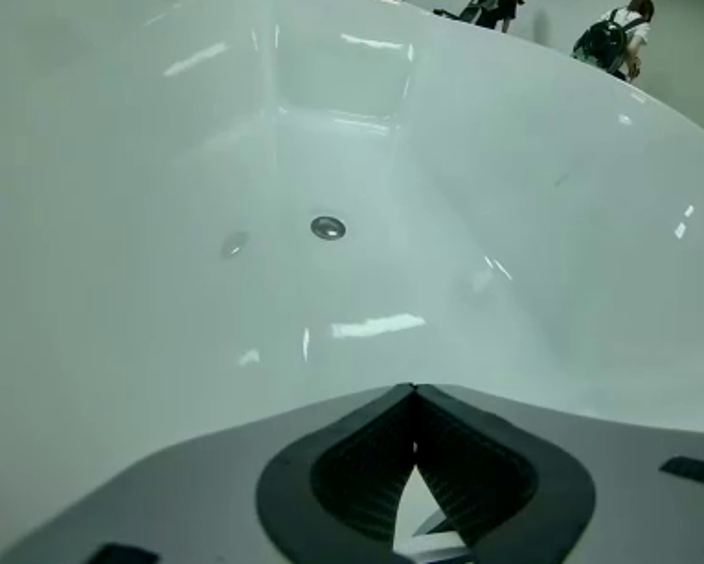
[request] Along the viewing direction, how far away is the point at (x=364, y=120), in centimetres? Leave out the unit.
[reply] 85.9
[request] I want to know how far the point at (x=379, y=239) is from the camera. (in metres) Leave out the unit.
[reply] 0.539
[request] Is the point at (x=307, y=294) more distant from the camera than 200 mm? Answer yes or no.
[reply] yes
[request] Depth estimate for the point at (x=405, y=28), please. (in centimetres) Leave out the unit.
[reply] 70.1
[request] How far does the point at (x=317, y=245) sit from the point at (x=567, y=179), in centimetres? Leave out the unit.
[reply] 49.5
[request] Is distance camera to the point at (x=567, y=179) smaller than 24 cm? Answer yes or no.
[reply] no
